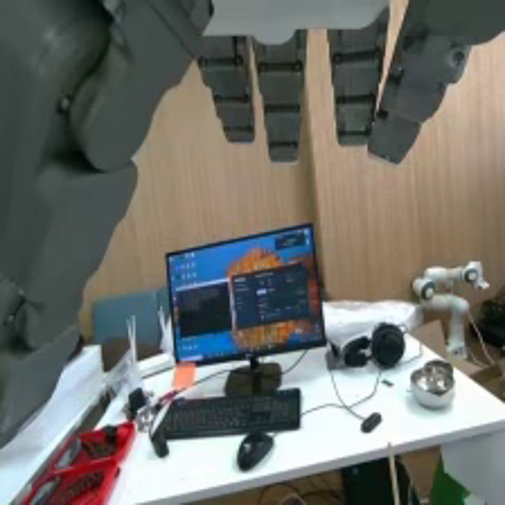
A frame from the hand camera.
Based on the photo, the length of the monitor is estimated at 53.8 cm.
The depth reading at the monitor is 110.5 cm.
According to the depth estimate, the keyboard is 91.7 cm from the camera.
